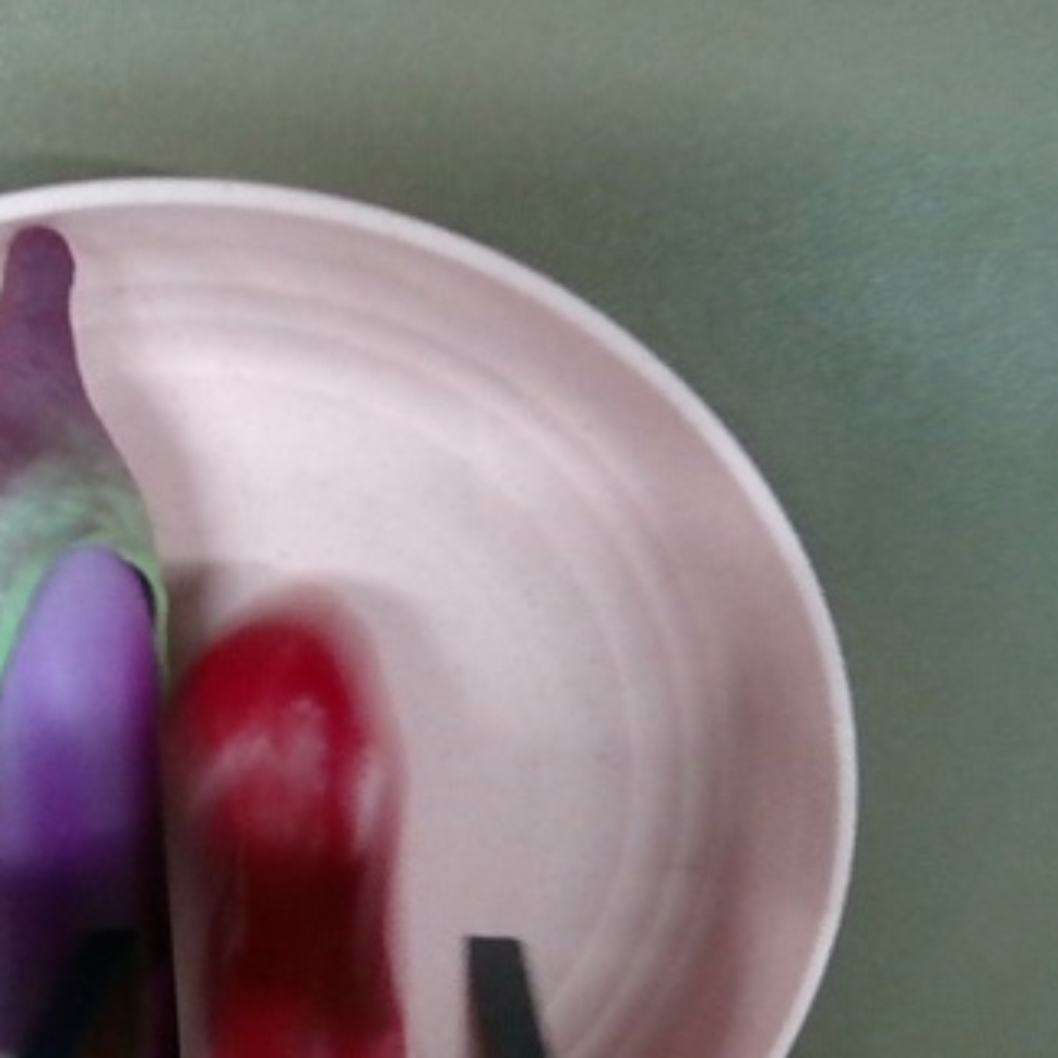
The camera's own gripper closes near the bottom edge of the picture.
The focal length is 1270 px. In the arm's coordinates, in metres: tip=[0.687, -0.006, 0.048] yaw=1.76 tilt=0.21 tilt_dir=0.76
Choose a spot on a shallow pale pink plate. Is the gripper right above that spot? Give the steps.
Shallow pale pink plate: pixel (352, 404)
Spot straight below the gripper: (301, 1054)
Offset right in the image: about 0.013 m
Offset up in the image: about 0.078 m
Image right, in the arm's axes = (cos(yaw), sin(yaw)) = (cos(1.76), sin(1.76)) = (-0.188, 0.982)
Image up, in the arm's axes = (-sin(yaw), cos(yaw)) = (-0.982, -0.188)
Move = offset right * image right + offset up * image up = 0.013 * (-0.188, 0.982) + 0.078 * (-0.982, -0.188) = (-0.079, -0.002) m
Goal = tip + move = (0.687, -0.006) + (-0.079, -0.002) = (0.608, -0.008) m
Distance to move = sqrt((-0.079)^2 + (-0.002)^2) = 0.079 m
Lined up (within 0.02 m)? 0.079 >= 0.02, so no
